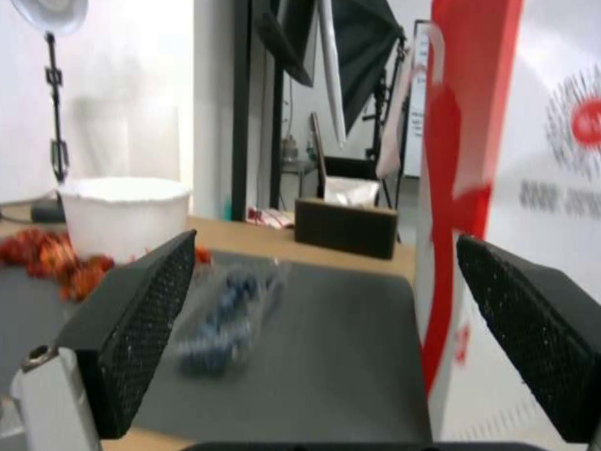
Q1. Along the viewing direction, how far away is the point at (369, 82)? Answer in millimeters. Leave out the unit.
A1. 1320

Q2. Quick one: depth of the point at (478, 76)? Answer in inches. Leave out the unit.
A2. 8

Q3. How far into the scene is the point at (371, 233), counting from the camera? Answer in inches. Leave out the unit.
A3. 26

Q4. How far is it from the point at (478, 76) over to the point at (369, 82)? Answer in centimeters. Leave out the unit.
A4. 120

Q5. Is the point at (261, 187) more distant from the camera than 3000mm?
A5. no

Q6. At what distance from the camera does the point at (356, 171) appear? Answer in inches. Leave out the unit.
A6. 105

